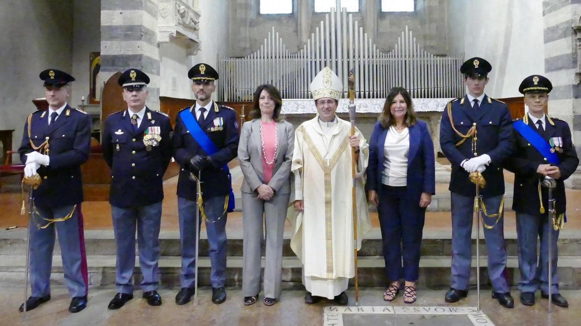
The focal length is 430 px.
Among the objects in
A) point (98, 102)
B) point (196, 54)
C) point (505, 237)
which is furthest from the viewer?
point (98, 102)

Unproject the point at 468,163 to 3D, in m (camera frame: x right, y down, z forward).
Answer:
(1.24, 0.00, 2.97)

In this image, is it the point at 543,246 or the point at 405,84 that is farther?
the point at 405,84

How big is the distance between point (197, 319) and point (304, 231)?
972 millimetres

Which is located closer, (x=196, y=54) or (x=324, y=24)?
(x=196, y=54)

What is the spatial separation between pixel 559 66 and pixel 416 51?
12.4 ft

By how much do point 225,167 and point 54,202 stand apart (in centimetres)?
124

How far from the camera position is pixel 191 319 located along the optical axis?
2.97 metres

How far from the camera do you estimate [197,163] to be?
3008 millimetres

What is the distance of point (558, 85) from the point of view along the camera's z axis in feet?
21.3

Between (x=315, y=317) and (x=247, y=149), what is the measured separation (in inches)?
51.2

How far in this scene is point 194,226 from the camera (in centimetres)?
328

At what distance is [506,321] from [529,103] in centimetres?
156

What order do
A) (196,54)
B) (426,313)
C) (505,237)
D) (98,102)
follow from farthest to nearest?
(98,102)
(196,54)
(505,237)
(426,313)

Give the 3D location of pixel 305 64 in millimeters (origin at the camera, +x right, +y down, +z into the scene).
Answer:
(326, -2192, 9453)

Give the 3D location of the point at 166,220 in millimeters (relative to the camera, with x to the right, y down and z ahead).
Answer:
(-1352, 628, 4656)

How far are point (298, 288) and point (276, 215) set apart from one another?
2.64 feet

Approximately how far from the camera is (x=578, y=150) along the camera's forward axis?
6.42 meters

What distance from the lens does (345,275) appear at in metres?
3.10

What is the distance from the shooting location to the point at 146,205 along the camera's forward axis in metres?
3.19

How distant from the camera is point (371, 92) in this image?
926cm

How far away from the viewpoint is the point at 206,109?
3.24 metres

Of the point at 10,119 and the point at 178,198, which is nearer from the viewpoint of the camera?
the point at 178,198
